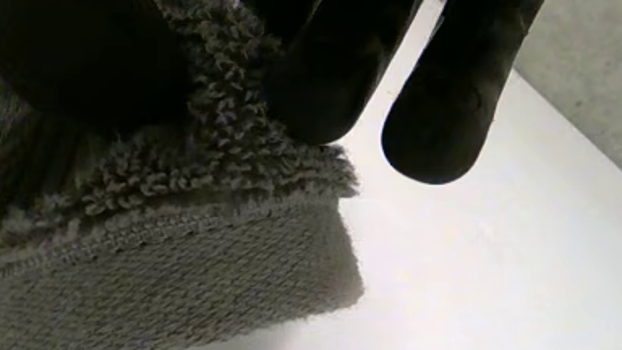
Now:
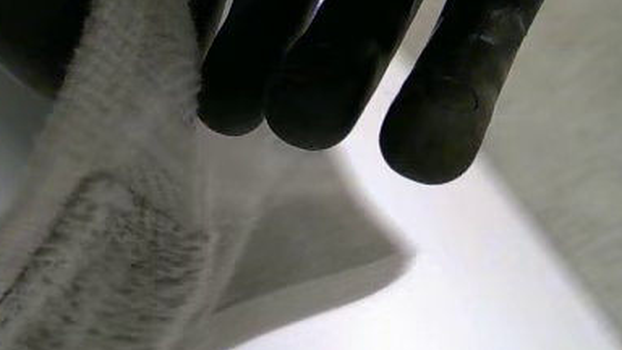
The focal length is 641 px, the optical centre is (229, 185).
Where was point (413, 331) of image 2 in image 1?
[497, 211]
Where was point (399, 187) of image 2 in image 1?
hidden
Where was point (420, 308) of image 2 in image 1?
[496, 191]
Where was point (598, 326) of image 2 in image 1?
out of view
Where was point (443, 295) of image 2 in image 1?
[512, 180]
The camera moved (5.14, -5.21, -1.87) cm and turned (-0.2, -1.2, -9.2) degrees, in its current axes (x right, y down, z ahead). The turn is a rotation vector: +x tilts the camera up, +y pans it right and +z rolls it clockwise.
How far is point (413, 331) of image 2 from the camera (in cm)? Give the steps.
Same point in image 1: (497, 211)
Lens distortion: small
Corrected for the turn = (497, 211) rotated by (0.2, 1.2, 9.2) degrees = (505, 253)
Shift in x = 505 - 413 = 92 px
Pixels from centre = 505 - 229 = 276 px
Depth = (focal length * move right - pixels from centre * move ahead) / shift = (641 * 5.14 - 276 * (-1.87)) / 92 = (3294.74 - (-516.12)) / 92 = 3810.86 / 92 = 41.4 cm
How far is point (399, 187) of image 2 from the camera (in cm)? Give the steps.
Same point in image 1: hidden, so can't triangulate
Estimated depth ≈ 51.5 cm
